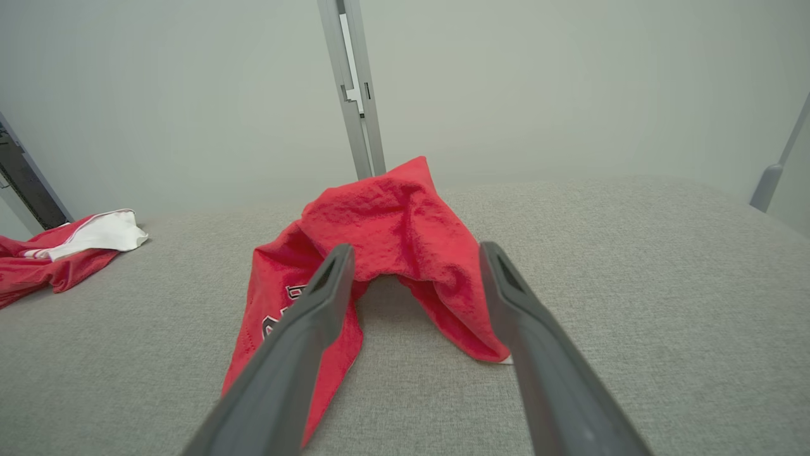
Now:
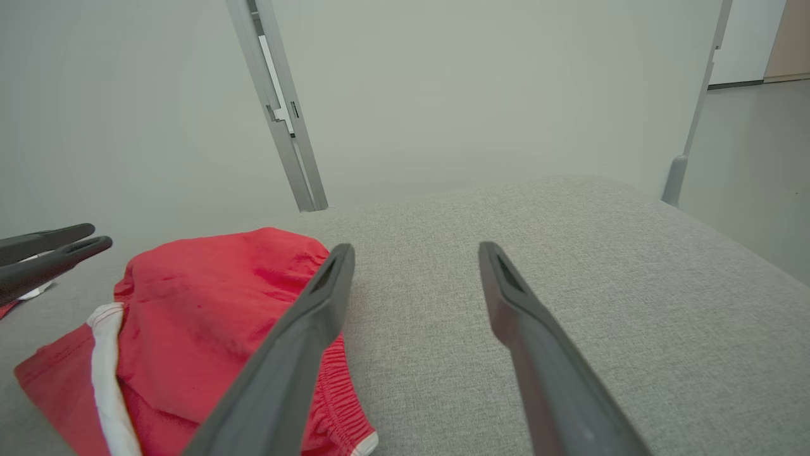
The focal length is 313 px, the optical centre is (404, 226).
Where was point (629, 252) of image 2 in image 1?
[734, 264]
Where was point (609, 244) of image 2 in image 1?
[710, 254]
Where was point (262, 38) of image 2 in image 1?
[343, 18]
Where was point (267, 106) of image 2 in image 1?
[341, 86]
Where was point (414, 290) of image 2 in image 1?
hidden
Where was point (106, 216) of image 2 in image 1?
[185, 181]
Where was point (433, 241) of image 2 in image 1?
[514, 233]
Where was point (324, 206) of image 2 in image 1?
hidden
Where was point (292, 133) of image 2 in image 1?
[362, 113]
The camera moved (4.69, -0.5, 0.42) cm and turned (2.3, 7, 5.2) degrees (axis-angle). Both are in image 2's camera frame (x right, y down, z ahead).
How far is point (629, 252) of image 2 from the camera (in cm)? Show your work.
Match in image 1: (734, 264)
Lens distortion: too large to triangulate
Estimated depth: about 30.1 cm
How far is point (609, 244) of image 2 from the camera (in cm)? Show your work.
Match in image 1: (710, 254)
Lens distortion: too large to triangulate
Estimated depth: about 31.5 cm
